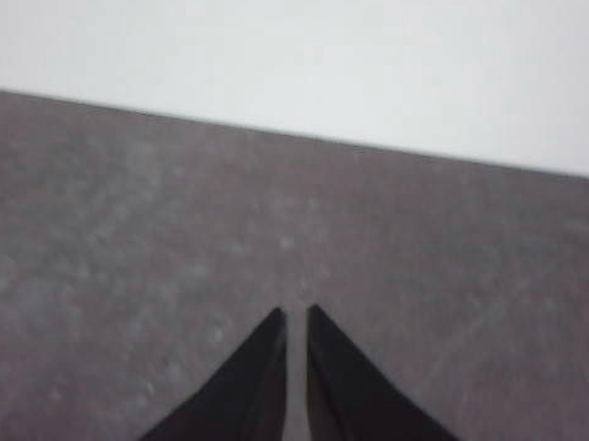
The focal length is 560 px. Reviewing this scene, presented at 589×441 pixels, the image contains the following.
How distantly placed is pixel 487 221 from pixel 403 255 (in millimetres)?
132

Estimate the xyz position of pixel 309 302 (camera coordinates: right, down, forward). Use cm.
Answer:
(1.2, 6.3, 43.6)

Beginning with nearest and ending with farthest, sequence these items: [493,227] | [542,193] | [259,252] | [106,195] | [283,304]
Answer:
[283,304] → [259,252] → [106,195] → [493,227] → [542,193]

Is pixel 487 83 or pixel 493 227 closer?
pixel 493 227

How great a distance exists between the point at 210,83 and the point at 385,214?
30.3 centimetres

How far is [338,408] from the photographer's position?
0.083m

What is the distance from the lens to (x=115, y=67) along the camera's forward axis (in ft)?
2.379

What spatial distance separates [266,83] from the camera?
2.331 feet

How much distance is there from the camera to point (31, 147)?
61.8 centimetres

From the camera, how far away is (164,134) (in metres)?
0.694

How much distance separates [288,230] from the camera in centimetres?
52.7

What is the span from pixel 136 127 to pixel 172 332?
384mm

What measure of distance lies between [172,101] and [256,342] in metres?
0.678

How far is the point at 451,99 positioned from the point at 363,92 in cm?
10.9

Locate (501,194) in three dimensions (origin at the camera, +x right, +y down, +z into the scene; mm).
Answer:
(243, -31, 655)

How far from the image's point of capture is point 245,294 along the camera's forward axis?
0.435m

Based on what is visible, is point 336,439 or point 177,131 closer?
point 336,439

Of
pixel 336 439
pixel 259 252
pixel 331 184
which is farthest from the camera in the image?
pixel 331 184

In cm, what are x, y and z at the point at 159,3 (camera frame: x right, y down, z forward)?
(-16.6, -26.8, 67.6)

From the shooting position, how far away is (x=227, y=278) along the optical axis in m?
0.451

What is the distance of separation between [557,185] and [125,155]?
1.720ft

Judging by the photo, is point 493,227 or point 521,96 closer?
point 493,227

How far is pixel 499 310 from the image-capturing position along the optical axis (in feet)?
1.503
